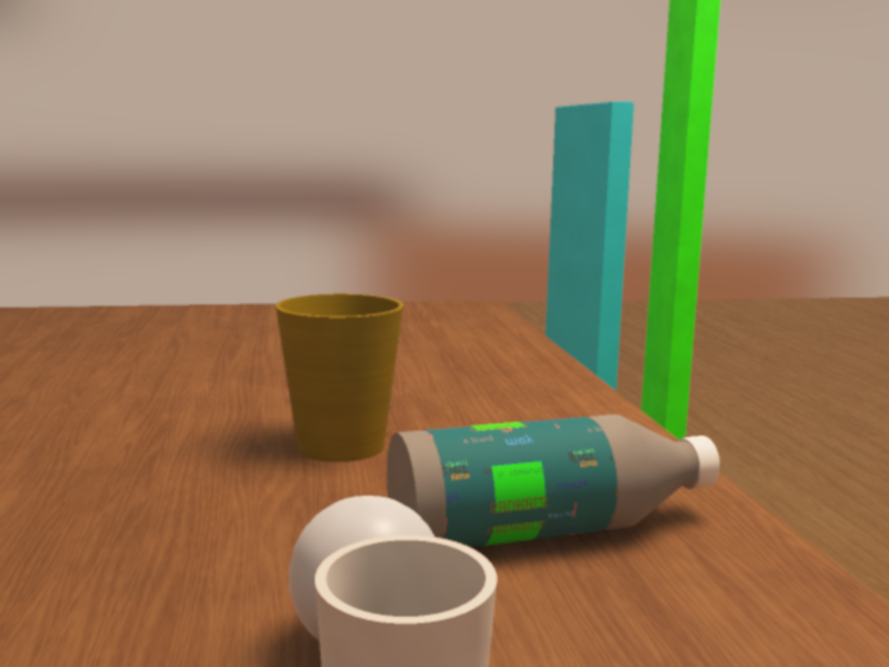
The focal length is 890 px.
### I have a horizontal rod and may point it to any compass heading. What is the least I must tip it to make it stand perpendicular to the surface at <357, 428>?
approx. 7°

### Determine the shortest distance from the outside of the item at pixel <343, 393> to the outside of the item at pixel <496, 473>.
approx. 3.9 in

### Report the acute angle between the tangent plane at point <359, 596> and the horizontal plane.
approx. 87°

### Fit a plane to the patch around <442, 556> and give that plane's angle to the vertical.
approx. 3°

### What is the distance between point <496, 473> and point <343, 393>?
approx. 6.5 in

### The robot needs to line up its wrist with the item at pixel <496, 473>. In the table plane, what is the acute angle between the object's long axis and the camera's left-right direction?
approx. 17°

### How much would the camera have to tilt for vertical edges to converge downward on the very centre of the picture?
approx. 77°

